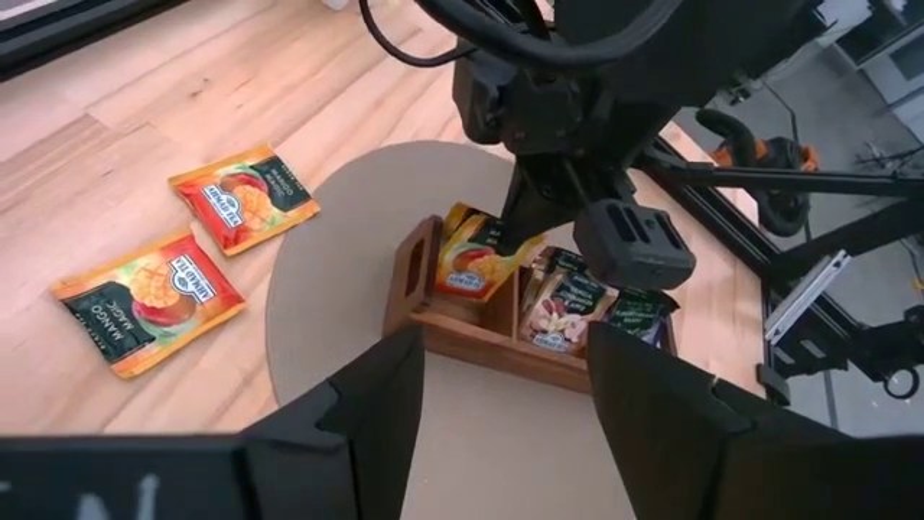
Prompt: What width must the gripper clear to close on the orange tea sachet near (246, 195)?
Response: 7.4 cm.

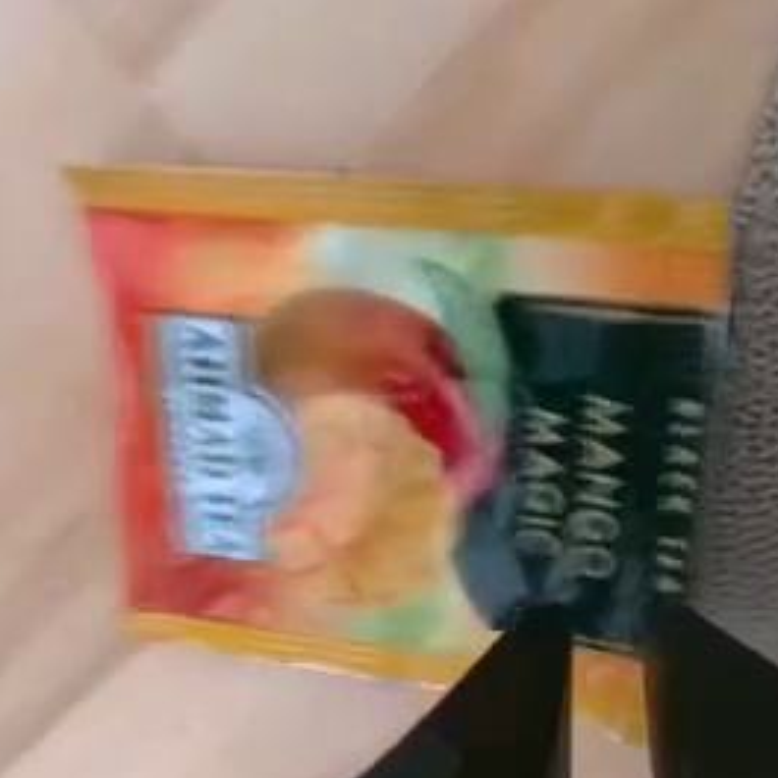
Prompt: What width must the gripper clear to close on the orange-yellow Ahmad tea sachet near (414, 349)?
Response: 7.2 cm.

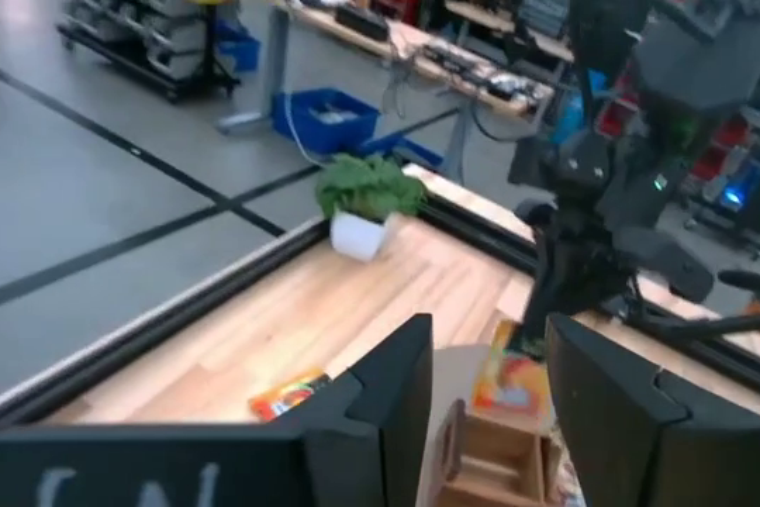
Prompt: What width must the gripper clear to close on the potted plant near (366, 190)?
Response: 11.7 cm.

